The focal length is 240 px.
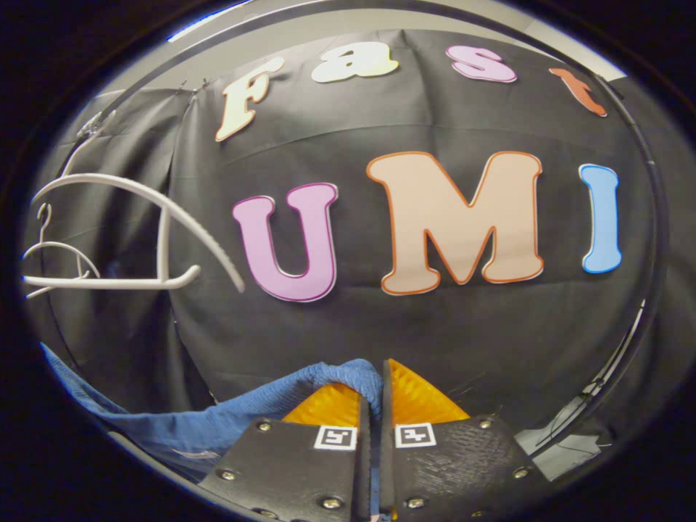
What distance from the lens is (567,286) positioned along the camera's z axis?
329 mm

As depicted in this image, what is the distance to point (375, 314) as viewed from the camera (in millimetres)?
463

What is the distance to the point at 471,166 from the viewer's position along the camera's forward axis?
35.0 cm

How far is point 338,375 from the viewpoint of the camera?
0.11 meters

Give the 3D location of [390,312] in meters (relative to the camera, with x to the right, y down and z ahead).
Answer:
(0.085, 0.120, 0.454)

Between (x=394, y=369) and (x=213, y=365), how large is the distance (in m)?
0.73

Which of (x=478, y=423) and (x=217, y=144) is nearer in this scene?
(x=478, y=423)

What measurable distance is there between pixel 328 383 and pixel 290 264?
425mm

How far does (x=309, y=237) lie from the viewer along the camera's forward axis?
1.562ft

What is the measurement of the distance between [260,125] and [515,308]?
778mm

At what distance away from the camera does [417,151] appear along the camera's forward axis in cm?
37.4

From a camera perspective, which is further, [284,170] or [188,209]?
[188,209]

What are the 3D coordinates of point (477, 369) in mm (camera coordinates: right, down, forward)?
(285, 280, 410)

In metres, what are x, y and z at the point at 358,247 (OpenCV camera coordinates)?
(0.020, -0.030, 0.448)

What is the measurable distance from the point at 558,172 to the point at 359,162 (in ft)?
1.39

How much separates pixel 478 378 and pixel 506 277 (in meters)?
0.28

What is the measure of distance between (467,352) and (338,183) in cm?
48.4

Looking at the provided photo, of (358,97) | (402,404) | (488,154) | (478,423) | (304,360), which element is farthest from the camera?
(304,360)

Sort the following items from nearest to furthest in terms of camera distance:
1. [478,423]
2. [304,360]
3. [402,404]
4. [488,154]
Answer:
[478,423], [402,404], [488,154], [304,360]

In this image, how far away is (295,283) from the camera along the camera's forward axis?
19.98 inches

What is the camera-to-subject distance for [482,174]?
0.34 meters

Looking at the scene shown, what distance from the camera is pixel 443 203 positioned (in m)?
0.37

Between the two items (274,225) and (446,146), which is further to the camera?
(274,225)
